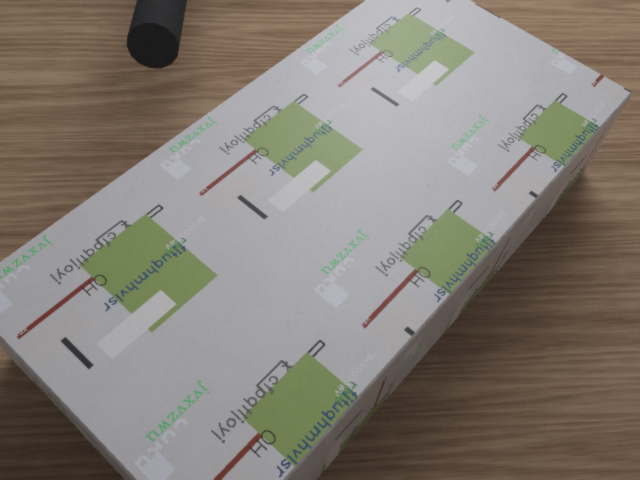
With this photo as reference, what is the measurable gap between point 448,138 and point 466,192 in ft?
0.092

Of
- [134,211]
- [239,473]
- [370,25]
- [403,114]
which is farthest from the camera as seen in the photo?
[370,25]

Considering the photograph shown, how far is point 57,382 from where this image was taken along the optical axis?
21.3 cm

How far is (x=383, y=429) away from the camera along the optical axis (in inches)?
10.57

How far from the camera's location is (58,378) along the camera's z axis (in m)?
0.214

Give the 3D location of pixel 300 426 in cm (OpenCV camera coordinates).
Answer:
(-0.6, 5.8, 21.0)

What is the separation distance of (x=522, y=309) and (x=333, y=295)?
10.9cm

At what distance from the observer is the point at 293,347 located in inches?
8.83

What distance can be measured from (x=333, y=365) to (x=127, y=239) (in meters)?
0.088

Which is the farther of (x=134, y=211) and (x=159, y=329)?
(x=134, y=211)

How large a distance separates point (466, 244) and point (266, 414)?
9.7 cm

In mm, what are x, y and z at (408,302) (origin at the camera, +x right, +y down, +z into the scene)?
(31, 22, 236)

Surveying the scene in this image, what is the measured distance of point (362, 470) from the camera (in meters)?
0.259

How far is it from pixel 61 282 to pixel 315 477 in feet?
0.379

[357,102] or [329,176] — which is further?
[357,102]

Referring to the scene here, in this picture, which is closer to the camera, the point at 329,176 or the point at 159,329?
the point at 159,329

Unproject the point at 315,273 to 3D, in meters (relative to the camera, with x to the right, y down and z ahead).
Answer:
(-0.002, 0.012, 0.240)

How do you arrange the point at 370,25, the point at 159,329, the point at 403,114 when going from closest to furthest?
1. the point at 159,329
2. the point at 403,114
3. the point at 370,25

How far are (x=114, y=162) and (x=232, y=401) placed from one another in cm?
16.7

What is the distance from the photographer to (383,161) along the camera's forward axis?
0.270 metres

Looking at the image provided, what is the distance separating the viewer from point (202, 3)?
0.402 meters

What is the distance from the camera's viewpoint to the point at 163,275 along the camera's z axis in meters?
0.236

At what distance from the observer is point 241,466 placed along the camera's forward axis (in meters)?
0.203
